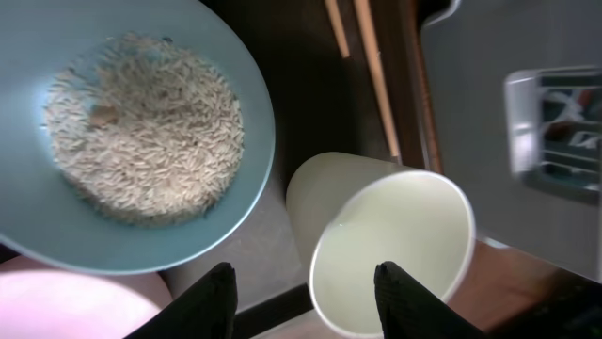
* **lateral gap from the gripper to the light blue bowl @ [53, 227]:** Left: 10.8 centimeters.
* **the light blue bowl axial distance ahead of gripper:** 3.6 centimeters.
